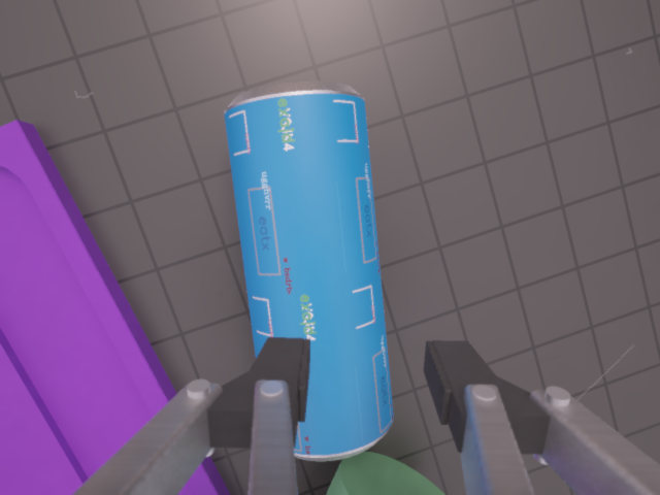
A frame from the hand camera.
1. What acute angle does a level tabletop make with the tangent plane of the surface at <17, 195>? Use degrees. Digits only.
0
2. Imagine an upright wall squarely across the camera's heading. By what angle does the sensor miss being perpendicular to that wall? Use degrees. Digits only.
8
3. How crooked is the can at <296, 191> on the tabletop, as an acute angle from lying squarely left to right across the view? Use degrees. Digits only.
84
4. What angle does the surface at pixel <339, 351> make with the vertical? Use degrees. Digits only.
79
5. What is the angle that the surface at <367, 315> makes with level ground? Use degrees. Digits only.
41
